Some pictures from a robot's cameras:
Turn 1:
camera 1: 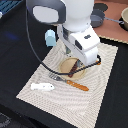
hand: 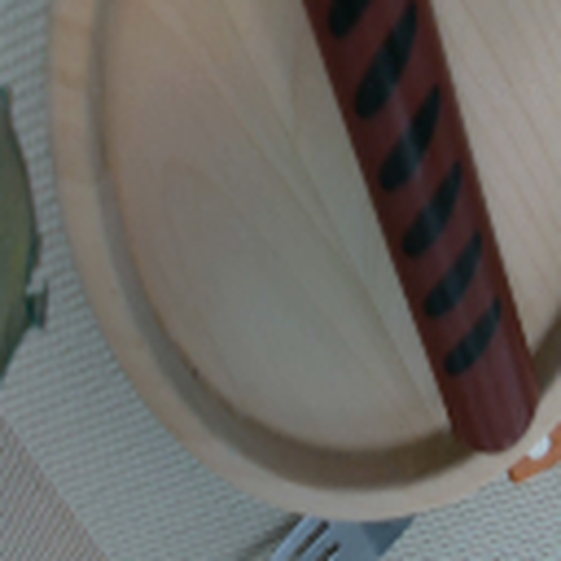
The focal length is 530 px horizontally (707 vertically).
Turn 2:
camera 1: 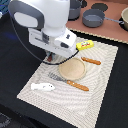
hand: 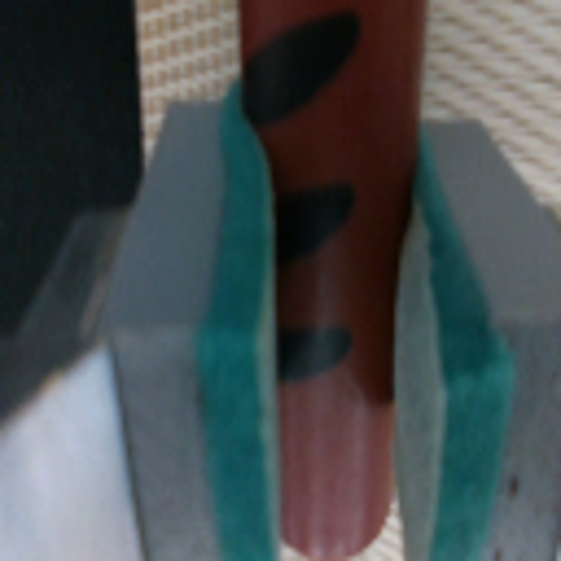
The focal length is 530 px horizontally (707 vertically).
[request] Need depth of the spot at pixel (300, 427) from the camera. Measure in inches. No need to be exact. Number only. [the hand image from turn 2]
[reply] 3
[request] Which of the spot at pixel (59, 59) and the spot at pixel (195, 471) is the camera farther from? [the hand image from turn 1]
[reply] spot at pixel (195, 471)
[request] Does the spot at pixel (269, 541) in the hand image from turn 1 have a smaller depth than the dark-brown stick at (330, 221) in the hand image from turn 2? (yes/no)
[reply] No
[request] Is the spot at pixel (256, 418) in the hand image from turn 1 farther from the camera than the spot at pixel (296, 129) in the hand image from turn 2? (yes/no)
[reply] Yes
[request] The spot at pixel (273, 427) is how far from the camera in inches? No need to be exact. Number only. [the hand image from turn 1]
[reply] 5
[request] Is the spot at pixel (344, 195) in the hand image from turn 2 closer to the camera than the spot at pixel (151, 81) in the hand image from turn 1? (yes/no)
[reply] Yes
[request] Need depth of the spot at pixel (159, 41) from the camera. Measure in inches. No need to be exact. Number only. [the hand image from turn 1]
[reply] 4
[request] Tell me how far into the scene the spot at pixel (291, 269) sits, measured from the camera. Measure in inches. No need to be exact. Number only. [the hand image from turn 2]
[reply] 3
